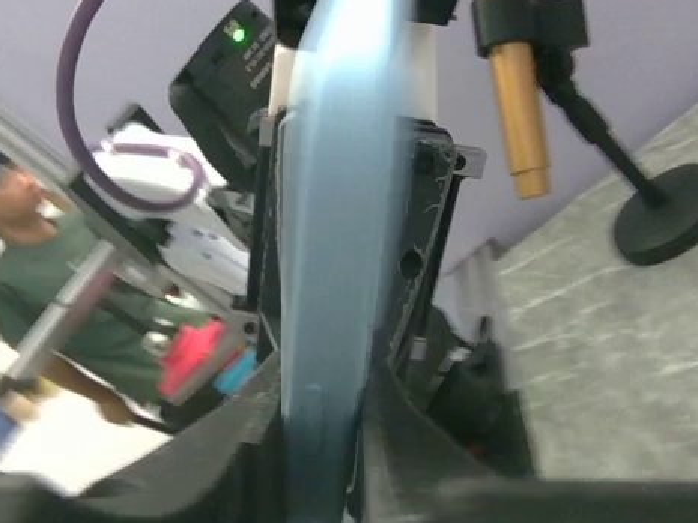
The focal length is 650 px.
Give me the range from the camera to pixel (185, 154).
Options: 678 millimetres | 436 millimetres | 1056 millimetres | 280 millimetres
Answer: 436 millimetres
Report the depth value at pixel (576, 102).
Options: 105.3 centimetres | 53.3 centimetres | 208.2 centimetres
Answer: 53.3 centimetres
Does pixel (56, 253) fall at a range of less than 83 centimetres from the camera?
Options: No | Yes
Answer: No
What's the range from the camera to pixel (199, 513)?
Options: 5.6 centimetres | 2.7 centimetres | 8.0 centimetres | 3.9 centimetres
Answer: 5.6 centimetres
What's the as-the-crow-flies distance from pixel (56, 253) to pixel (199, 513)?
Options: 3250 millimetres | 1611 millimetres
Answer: 1611 millimetres
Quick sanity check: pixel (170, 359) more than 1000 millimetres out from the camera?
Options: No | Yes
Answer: Yes
